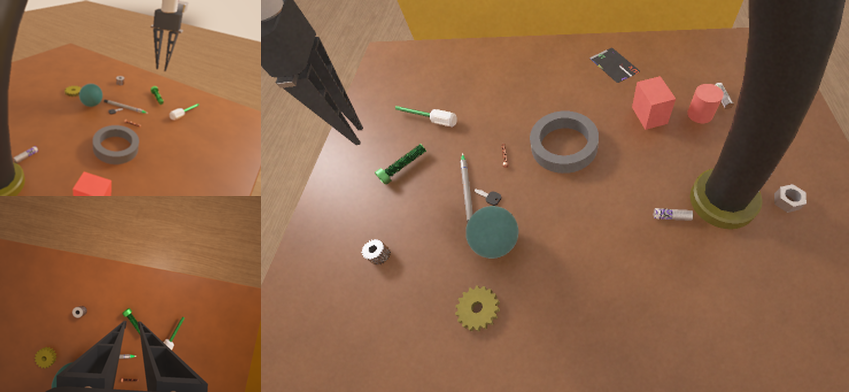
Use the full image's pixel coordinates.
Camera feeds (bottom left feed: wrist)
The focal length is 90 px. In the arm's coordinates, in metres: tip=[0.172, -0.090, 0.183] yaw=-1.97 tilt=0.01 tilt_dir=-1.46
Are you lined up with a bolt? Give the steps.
Bolt: pixel (131, 318)
Where the gripper would land: (132, 312)
Gap right in the image ≈ -0.001 m
Gap up in the image ≈ -0.012 m
Image right, in the arm's axes = (cos(yaw), sin(yaw)) = (cos(-1.97), sin(-1.97)) = (-0.389, -0.921)
Image up, in the arm's axes = (-sin(yaw), cos(yaw)) = (0.921, -0.389)
Move = gap right · image right + gap up · image up = -0.001 · (-0.389, -0.921) + (-0.012) · (0.921, -0.389) = (-0.011, 0.006) m
Goal = tip + move = (0.172, -0.090) + (-0.011, 0.006) = (0.161, -0.084) m
Length of the move = √((-0.011)² + 0.006²) = 0.013 m
Lined up (within 0.02 m)? 0.013 < 0.02, so yes
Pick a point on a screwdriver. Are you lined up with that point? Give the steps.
Screwdriver: pixel (169, 342)
Where the gripper would land: (132, 312)
Gap right in the image ≈ 0.095 m
Gap up in the image ≈ -0.068 m
Image right, in the arm's axes = (cos(yaw), sin(yaw)) = (cos(-1.97), sin(-1.97)) = (-0.389, -0.921)
Image up, in the arm's axes = (-sin(yaw), cos(yaw)) = (0.921, -0.389)
Move = gap right · image right + gap up · image up = 0.095 · (-0.389, -0.921) + (-0.068) · (0.921, -0.389) = (-0.100, -0.061) m
Goal = tip + move = (0.172, -0.090) + (-0.100, -0.061) = (0.072, -0.151) m
Length of the move = √((-0.100)² + (-0.061)²) = 0.117 m
Lined up (within 0.02 m)? 0.117 ≥ 0.02, so no
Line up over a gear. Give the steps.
Gear: pixel (82, 311)
Where the gripper would land: (132, 312)
Gap right in the image ≈ -0.126 m
Gap up in the image ≈ 0.002 m
Image right, in the arm's axes = (cos(yaw), sin(yaw)) = (cos(-1.97), sin(-1.97)) = (-0.389, -0.921)
Image up, in the arm's axes = (-sin(yaw), cos(yaw)) = (0.921, -0.389)
Move = gap right · image right + gap up · image up = -0.126 · (-0.389, -0.921) + 0.002 · (0.921, -0.389) = (0.051, 0.115) m
Goal = tip + move = (0.172, -0.090) + (0.051, 0.115) = (0.223, 0.025) m
Length of the move = √(0.051² + 0.115²) = 0.126 m
Lined up before the move (within 0.02 m)? 0.126 ≥ 0.02, so no
